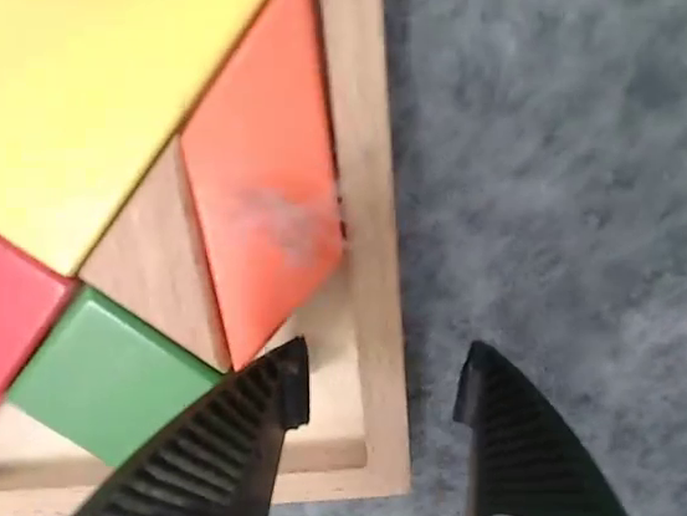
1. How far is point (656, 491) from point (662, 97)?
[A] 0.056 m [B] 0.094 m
B
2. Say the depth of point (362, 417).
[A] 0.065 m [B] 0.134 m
B
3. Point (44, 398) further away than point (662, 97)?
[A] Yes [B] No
A
